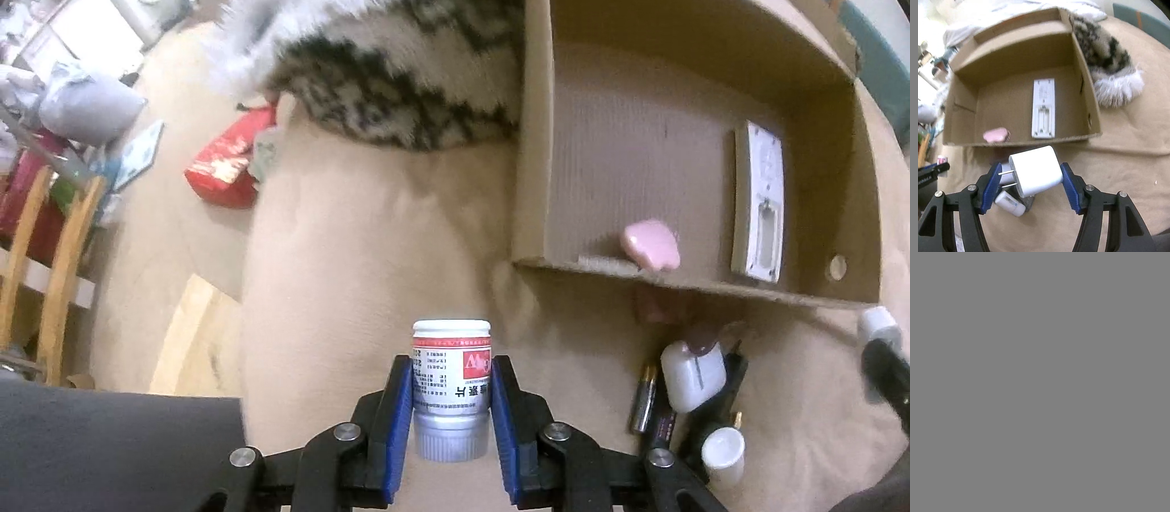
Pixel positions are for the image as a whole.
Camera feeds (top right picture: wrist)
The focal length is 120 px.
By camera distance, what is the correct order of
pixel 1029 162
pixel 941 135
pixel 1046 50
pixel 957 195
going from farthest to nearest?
pixel 941 135 → pixel 1046 50 → pixel 1029 162 → pixel 957 195

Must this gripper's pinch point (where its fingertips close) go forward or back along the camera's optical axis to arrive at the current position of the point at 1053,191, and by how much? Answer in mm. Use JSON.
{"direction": "forward", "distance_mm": 60}

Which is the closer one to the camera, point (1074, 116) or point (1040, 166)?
point (1040, 166)

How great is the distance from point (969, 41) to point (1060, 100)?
1.181ft

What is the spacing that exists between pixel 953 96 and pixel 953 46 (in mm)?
493

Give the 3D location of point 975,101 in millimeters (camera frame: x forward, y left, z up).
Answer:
(304, 197, 74)

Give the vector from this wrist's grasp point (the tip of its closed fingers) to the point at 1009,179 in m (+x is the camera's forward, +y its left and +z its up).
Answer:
(0.050, 0.043, -0.042)

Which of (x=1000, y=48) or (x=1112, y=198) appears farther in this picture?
(x=1000, y=48)

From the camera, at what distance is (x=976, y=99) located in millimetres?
307

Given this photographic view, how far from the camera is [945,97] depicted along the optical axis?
0.971 feet

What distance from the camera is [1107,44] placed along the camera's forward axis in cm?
21.3

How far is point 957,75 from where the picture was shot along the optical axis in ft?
0.751

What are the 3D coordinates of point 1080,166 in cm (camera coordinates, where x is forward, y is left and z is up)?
(19.6, -6.6, -7.1)

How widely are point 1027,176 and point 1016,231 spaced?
0.558ft

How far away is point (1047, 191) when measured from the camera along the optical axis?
188 millimetres

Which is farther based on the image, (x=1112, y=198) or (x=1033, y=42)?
(x=1033, y=42)

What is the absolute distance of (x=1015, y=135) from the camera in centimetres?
25.8

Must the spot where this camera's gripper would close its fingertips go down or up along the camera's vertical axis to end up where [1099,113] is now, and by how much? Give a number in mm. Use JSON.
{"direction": "up", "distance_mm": 61}

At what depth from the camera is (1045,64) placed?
256mm

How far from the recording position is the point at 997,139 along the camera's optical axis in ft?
0.795

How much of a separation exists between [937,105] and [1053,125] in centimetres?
50.0

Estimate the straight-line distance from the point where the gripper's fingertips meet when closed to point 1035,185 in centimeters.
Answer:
3.5

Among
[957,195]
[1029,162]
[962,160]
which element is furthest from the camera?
[962,160]

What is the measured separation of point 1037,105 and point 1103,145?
0.152 metres

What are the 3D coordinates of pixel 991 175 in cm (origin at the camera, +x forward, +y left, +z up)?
(8.6, 4.3, -4.1)

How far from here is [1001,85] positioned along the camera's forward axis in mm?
297

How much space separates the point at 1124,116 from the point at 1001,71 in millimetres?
303
